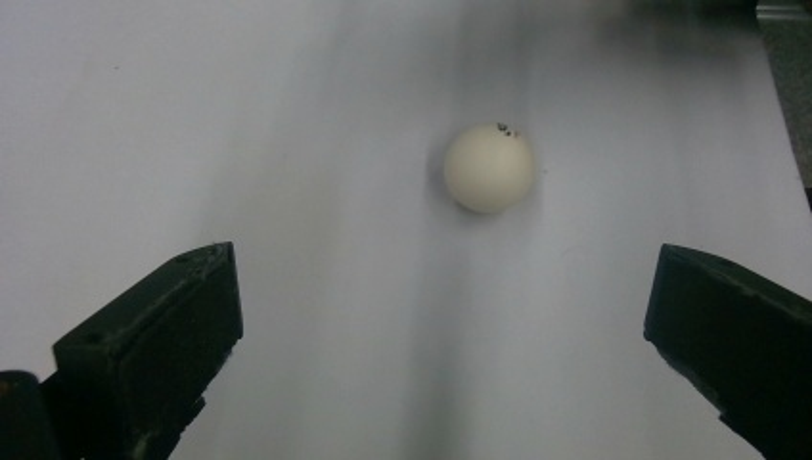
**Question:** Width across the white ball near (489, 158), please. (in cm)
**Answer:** From the image, the width of the white ball near (489, 158) is estimated at 3.8 centimetres.

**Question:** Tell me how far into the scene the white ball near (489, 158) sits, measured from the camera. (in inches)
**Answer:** Relative to the camera, the white ball near (489, 158) sits at a depth of 6.9 inches.

